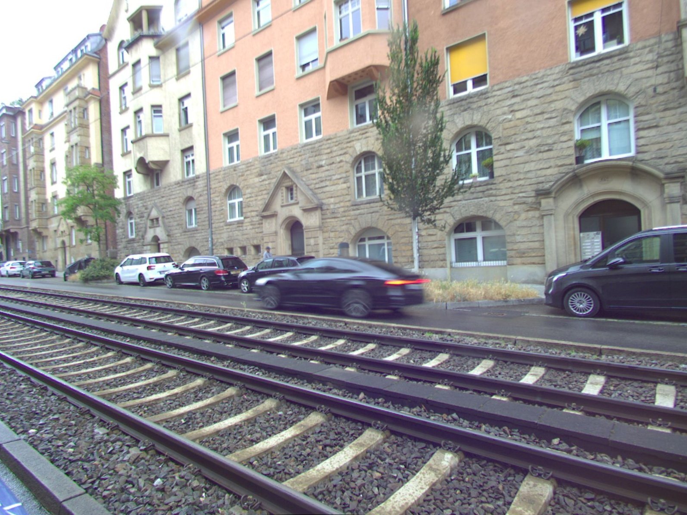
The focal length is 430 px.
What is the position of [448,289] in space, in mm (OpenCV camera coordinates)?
(2185, 664, 9174)

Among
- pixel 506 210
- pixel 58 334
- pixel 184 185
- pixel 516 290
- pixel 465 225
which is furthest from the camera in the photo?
pixel 184 185

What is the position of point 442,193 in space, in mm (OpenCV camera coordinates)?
(3010, -1928, 13400)

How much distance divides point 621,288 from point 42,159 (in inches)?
2036

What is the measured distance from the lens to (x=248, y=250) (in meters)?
23.6

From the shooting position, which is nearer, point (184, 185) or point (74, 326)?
point (74, 326)

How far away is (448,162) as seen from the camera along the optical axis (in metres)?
13.6

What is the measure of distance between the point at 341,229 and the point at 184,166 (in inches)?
554

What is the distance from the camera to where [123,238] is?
32.8 m

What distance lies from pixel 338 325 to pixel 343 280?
1602 millimetres

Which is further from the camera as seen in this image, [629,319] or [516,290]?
[516,290]

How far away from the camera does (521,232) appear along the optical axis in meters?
15.0

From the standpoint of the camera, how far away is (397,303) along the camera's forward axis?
917cm

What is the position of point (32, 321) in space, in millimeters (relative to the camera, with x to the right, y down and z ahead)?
(-7448, 1493, 9838)

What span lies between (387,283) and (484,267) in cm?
788

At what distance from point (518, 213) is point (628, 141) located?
3647 millimetres

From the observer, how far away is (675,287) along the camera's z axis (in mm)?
8734

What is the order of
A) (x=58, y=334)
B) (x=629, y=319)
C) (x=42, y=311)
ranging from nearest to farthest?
(x=58, y=334), (x=629, y=319), (x=42, y=311)

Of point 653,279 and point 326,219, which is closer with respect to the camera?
point 653,279

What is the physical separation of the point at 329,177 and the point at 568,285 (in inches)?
486

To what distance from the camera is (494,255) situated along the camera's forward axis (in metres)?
16.2

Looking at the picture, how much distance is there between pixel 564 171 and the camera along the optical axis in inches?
557

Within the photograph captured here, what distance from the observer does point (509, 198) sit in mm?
15208
